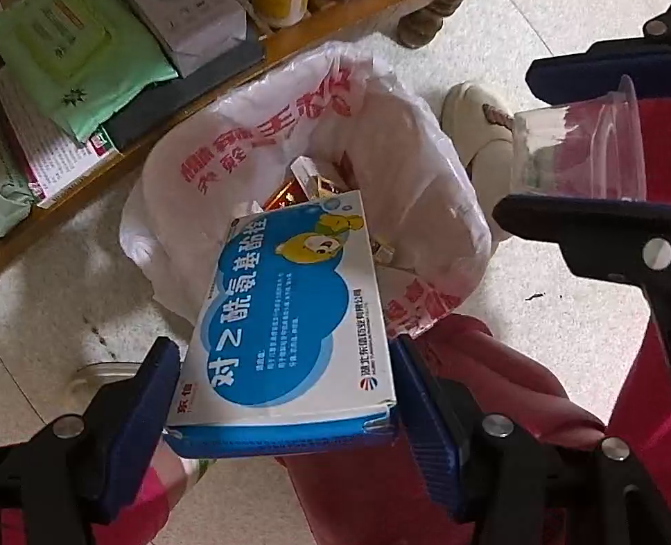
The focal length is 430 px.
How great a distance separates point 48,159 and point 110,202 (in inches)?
7.61

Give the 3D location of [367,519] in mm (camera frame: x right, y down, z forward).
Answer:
(27, 173, 262)

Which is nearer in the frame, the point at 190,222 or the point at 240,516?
the point at 190,222

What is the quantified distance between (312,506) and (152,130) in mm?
338

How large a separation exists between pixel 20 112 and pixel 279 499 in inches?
22.27

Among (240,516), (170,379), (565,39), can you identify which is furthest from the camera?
(565,39)

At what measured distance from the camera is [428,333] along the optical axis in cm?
48.7

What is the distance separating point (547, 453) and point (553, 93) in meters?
0.11

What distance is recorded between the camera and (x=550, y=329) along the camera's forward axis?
60.1 cm

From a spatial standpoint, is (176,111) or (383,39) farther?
(383,39)

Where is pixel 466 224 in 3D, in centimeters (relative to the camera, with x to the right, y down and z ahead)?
(10.5, -3.7, 32.7)

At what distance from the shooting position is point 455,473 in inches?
2.80

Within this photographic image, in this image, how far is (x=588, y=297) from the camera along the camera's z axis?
2.020ft

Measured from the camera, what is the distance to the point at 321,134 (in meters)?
0.43

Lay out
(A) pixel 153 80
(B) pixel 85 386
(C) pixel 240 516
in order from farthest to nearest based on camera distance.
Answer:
(C) pixel 240 516, (B) pixel 85 386, (A) pixel 153 80

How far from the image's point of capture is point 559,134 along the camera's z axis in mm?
109

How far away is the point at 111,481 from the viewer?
6.3cm

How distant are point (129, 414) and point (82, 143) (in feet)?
0.97

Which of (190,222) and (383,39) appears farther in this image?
(383,39)

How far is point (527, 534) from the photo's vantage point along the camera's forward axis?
52 millimetres

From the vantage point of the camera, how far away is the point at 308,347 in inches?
4.36

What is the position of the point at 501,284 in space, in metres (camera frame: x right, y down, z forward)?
(0.238, 0.021, 0.579)

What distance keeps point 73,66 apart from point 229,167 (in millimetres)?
172
